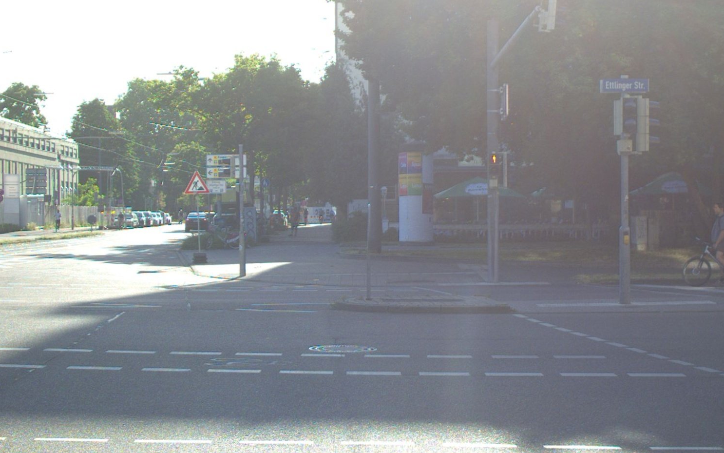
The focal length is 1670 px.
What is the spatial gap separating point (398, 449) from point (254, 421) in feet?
6.06

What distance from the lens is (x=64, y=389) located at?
14.7m

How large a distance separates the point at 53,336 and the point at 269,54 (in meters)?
59.0

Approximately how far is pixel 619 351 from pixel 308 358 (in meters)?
3.60

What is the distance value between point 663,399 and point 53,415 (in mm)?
5295

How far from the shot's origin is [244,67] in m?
76.1

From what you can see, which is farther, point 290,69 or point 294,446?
point 290,69

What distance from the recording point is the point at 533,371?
16.8m

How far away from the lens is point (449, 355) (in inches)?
727

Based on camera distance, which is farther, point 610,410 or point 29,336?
point 29,336

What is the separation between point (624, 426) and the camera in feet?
42.1

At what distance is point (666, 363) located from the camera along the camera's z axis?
17.7 meters

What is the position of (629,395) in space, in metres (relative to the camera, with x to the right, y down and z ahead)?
(2.39, 1.50, 14.93)

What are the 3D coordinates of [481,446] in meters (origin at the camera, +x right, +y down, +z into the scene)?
(0.82, 1.50, 11.46)

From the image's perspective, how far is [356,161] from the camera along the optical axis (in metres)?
72.7

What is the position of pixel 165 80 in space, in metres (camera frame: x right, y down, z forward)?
(-9.33, -6.89, 79.25)

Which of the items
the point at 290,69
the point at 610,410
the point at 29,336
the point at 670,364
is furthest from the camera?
the point at 290,69

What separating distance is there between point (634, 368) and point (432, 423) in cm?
491

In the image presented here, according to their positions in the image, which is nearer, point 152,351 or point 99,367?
point 99,367

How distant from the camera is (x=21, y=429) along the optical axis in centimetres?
1197

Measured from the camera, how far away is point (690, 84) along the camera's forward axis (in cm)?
4299

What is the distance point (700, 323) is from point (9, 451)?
13668mm

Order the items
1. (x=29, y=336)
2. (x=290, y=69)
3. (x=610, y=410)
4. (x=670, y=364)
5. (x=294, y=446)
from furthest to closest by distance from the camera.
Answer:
(x=290, y=69) > (x=29, y=336) > (x=670, y=364) > (x=610, y=410) > (x=294, y=446)
